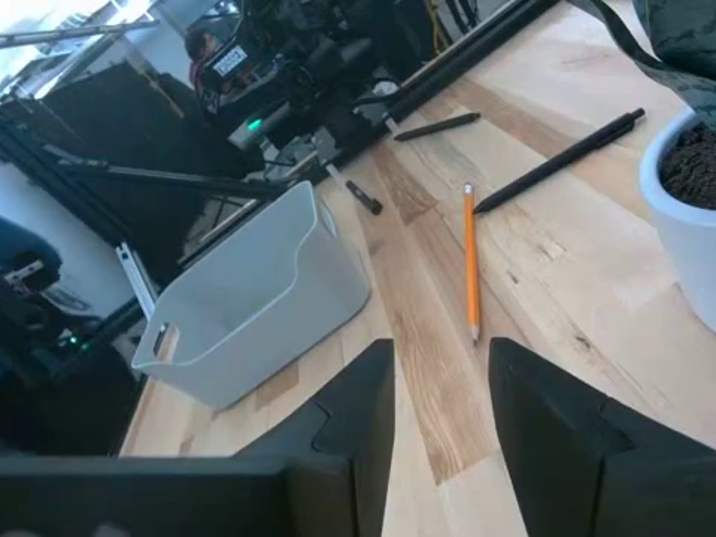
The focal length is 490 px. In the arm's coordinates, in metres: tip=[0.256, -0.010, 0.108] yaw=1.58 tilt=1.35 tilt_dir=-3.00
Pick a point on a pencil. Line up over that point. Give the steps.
Pencil: pixel (472, 276)
Spot straight below the gripper: below the picture
Offset right in the picture: about -0.029 m
Offset up in the picture: about 0.198 m
Picture right, in the arm's axes = (cos(yaw), sin(yaw)) = (cos(1.58), sin(1.58)) = (-0.009, 1.000)
Picture up, in the arm's axes = (-sin(yaw), cos(yaw)) = (-1.000, -0.009)
Move = offset right * picture right + offset up * picture up = -0.029 * (-0.009, 1.000) + 0.198 * (-1.000, -0.009) = (-0.198, -0.031) m
Goal = tip + move = (0.256, -0.010) + (-0.198, -0.031) = (0.058, -0.041) m
Distance to move = sqrt((-0.198)^2 + (-0.031)^2) = 0.200 m
Lined up before moving (within 0.02 m)? 0.200 >= 0.02, so no
